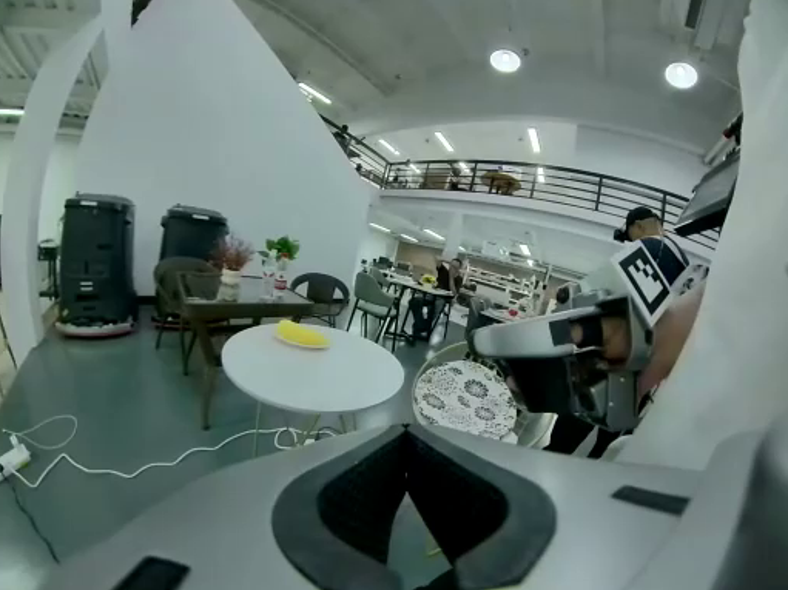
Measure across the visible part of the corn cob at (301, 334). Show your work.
True size ≈ 15.8 cm
Edge pixels: (278, 327), (327, 343)
Size in the image = sqrt((327 - 278)^2 + (343 - 327)^2) = 52 px
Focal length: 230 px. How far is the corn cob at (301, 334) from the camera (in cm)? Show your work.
Depth = focal length * true size / size in the image = 230 * 15.8 / 52 = 69.9 cm
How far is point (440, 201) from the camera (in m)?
4.808
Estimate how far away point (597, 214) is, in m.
3.031
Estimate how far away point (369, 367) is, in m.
0.668
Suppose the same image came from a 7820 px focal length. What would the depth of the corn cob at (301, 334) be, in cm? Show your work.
Depth = focal length * true size / size in the image = 7820 * 15.8 / 52 = 2376.1 cm
